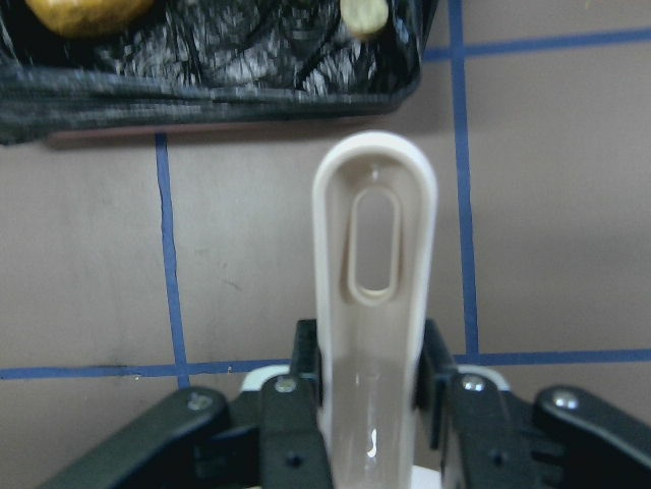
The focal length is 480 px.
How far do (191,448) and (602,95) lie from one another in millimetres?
405

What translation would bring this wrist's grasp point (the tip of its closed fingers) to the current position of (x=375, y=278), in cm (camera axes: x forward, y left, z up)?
(24.6, -2.4, 0.8)

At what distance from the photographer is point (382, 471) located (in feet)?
0.551

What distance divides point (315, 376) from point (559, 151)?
340 mm

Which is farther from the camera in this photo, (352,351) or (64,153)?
(64,153)

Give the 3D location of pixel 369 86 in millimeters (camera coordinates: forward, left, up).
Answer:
(380, -29, 125)

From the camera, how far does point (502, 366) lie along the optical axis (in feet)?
1.296

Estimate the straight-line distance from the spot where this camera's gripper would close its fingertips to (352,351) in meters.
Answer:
0.006

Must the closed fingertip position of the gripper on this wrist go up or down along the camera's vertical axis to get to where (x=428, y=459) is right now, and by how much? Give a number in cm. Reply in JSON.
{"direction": "down", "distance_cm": 9.6}

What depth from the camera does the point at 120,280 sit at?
1.418ft

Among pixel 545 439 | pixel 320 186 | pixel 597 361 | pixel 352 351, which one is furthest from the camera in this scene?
pixel 597 361

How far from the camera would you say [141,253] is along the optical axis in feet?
1.408

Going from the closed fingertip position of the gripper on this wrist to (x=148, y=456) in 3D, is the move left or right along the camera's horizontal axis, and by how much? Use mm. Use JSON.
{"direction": "left", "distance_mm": 45}

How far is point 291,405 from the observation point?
0.338 feet

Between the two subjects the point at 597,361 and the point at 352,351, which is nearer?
the point at 352,351

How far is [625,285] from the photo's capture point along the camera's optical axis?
15.04 inches

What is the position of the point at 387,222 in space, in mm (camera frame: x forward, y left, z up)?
(401, -45, 17)

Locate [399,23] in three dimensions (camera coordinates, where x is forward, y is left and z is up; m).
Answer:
(0.357, -0.049, 0.164)

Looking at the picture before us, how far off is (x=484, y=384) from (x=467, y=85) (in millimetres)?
332

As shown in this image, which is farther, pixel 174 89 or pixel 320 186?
pixel 174 89

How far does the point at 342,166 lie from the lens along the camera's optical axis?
0.431ft

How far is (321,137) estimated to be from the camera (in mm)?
407

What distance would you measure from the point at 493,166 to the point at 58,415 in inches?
17.78

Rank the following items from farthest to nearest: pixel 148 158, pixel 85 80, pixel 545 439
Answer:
pixel 148 158 → pixel 85 80 → pixel 545 439

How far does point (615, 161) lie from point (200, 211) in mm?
348

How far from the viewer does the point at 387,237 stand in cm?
40.3

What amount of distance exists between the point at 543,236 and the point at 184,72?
12.87 inches
